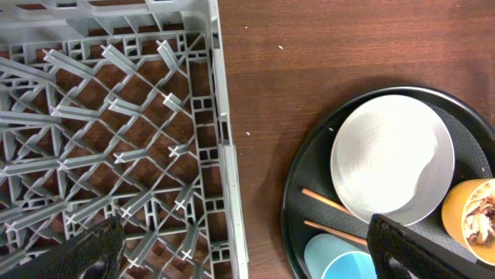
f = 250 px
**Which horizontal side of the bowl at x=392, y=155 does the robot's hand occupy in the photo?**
left

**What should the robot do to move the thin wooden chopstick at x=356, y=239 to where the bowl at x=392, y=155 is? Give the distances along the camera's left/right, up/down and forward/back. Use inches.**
right: 2.1, then up: 4.8, then forward: 0.2

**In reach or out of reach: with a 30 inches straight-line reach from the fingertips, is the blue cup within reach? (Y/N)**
Y

